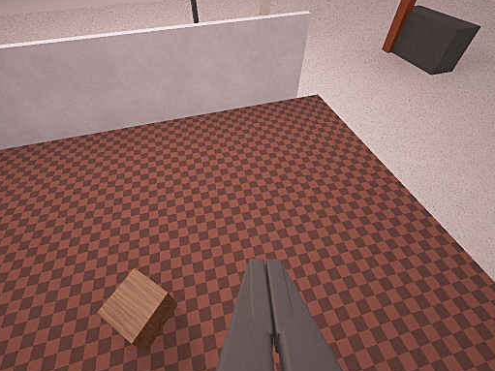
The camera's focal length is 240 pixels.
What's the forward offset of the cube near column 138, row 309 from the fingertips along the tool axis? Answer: 4.3 inches
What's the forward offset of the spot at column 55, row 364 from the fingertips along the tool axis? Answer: 4.0 inches
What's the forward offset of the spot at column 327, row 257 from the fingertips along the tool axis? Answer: 7.9 inches
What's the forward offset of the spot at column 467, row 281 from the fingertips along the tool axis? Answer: 6.8 inches
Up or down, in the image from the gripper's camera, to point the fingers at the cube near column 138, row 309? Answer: down
